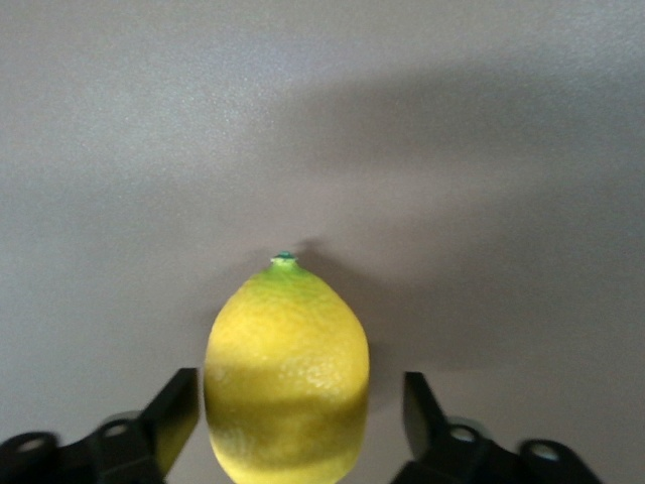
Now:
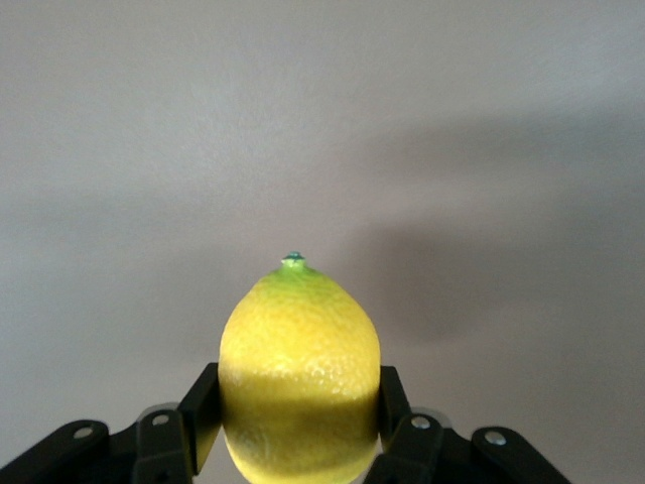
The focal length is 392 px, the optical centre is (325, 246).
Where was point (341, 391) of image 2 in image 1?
moved
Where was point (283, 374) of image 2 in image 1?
moved
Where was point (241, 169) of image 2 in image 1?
[199, 35]
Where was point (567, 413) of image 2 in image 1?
out of view
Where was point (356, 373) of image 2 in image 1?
moved
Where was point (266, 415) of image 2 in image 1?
moved
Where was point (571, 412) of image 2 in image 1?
out of view
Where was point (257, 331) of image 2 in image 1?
moved
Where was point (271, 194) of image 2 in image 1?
[257, 79]
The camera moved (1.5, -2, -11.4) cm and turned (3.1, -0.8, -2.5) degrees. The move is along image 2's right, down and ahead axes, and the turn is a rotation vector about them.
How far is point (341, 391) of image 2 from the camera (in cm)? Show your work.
In image 1: it moved, so can't triangulate
Depth ≈ 12.1 cm
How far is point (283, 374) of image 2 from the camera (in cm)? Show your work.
In image 1: it moved, so can't triangulate
Depth ≈ 11.8 cm
